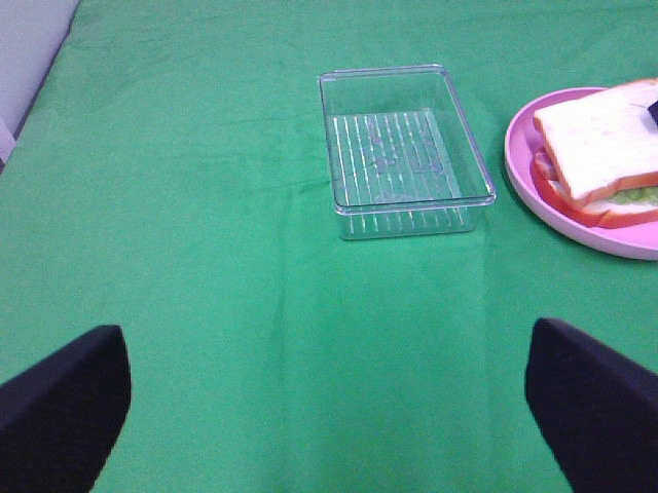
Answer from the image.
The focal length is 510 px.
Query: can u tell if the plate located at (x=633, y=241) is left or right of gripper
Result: right
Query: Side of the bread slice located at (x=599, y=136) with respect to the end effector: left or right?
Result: right
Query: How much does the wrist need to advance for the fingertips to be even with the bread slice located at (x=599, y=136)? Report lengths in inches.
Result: 14.1 in
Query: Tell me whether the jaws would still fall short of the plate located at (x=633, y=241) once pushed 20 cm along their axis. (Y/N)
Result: Y
